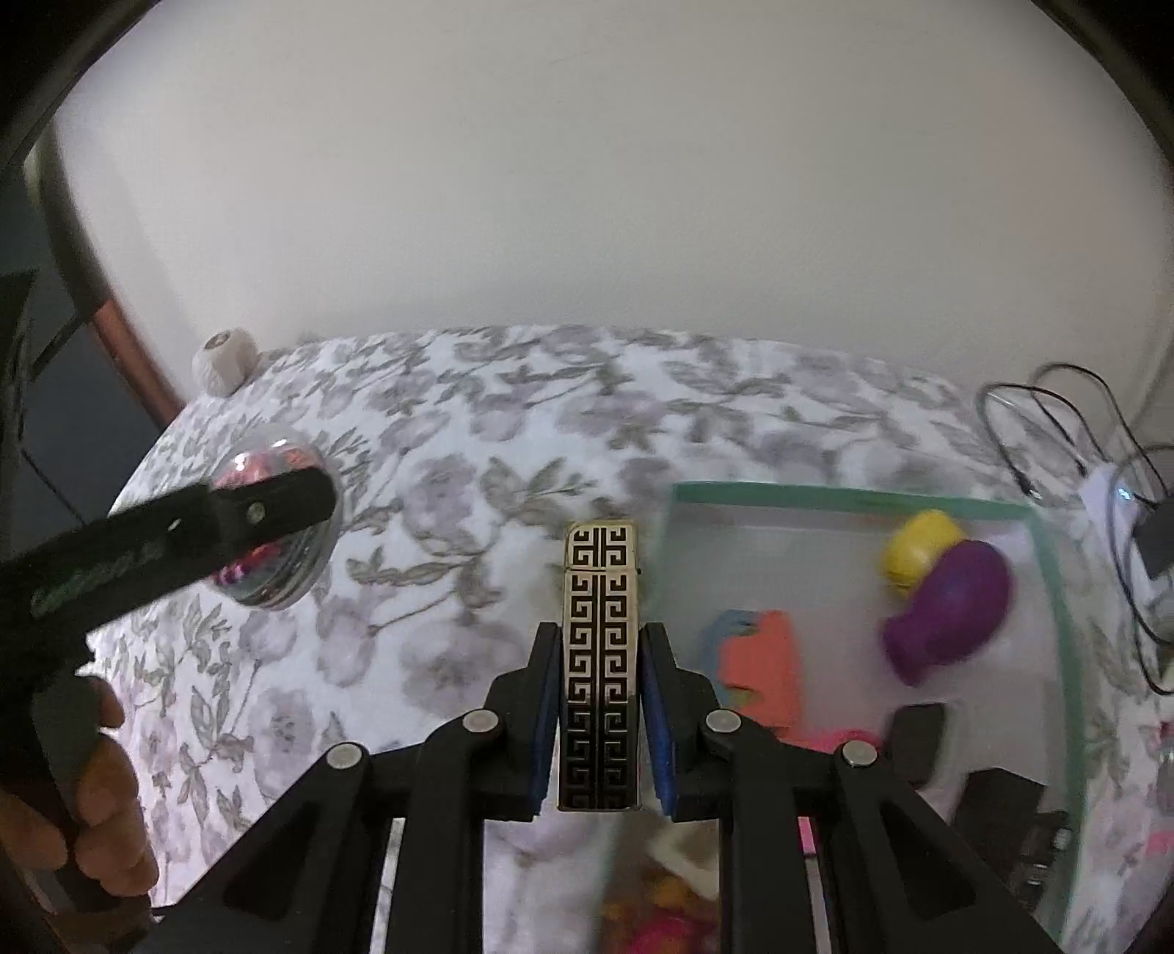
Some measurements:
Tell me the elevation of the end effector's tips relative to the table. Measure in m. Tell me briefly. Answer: To bring its tips level with the table, the hand must descend 0.078 m.
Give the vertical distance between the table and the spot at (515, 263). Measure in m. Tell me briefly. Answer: Relative to the table, the height of the spot at (515, 263) is 0.052 m.
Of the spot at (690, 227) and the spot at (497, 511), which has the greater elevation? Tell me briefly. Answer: The one that's higher is the spot at (690, 227).
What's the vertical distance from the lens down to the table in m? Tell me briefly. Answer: The lens's height over the table is 0.202 m.
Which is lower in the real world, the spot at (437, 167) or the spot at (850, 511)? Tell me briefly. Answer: Of the spot at (437, 167) and the spot at (850, 511), the spot at (850, 511) is lower.
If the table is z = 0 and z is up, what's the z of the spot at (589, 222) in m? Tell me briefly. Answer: The spot at (589, 222) is 0.088 m above the table.
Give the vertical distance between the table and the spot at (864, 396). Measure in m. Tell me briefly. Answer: Relative to the table, the height of the spot at (864, 396) is 0.000 m.
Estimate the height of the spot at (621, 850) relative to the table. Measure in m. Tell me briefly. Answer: Relative to the table, the height of the spot at (621, 850) is 0.023 m.
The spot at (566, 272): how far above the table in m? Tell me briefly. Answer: Relative to the table, the height of the spot at (566, 272) is 0.040 m.
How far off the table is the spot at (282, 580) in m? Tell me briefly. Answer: Measured up from the table, the spot at (282, 580) is at 0.111 m.
